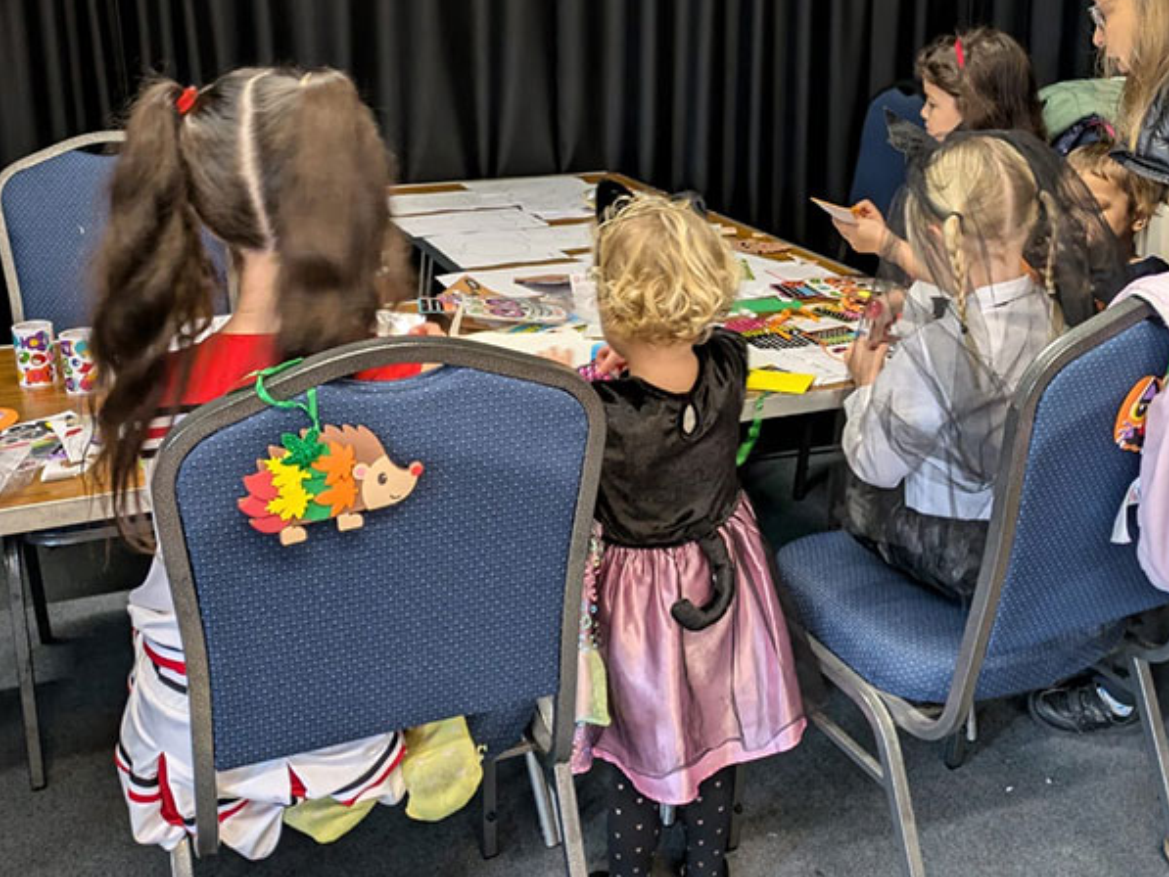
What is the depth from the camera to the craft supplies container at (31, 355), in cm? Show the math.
Opposite edges: (31, 320), (35, 390)
Actual size across the line of sight ~ 10.3 cm
Apparent size = sqrt((35 - 31)**2 + (390 - 320)**2) = 70 px
Focal length ~ 1380 px
Distance = focal length * actual size / apparent size = 1380 * 10.3 / 70 = 203.1 cm
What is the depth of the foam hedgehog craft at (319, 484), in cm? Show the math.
Opposite edges: (238, 507), (422, 464)
Actual size across the line of sight ~ 17.4 cm
Apparent size = sqrt((422 - 238)**2 + (507 - 464)**2) = 189 px
Distance = focal length * actual size / apparent size = 1380 * 17.4 / 189 = 127.0 cm
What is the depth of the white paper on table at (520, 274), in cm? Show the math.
Opposite edges: (443, 286), (590, 269)
Actual size across the line of sight ~ 27.4 cm
Apparent size = sqrt((590 - 443)**2 + (286 - 269)**2) = 148 px
Distance = focal length * actual size / apparent size = 1380 * 27.4 / 148 = 255.5 cm
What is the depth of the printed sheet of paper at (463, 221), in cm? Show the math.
Opposite edges: (399, 227), (539, 217)
Actual size across the line of sight ~ 30.4 cm
Apparent size = sqrt((539 - 399)**2 + (227 - 217)**2) = 140 px
Distance = focal length * actual size / apparent size = 1380 * 30.4 / 140 = 299.7 cm
